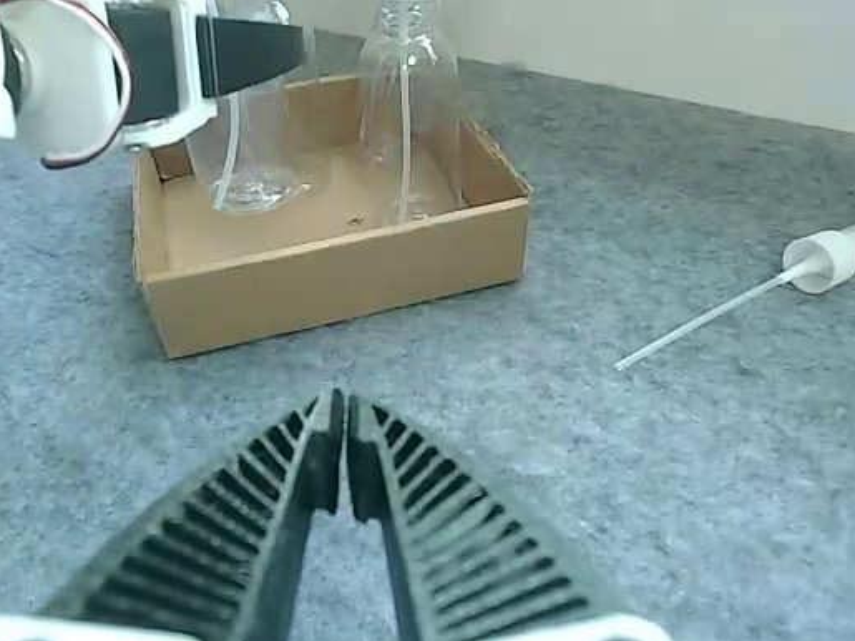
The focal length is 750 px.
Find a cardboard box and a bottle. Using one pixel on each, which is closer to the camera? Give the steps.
Cardboard box: at (224, 279), depth ≈ 27.6 cm
Bottle: at (409, 97), depth ≈ 30.9 cm
Compare the depths: 27.6 < 30.9
Answer: cardboard box
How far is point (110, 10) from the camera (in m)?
0.19
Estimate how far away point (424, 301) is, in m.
0.31
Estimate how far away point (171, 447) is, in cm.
26.2
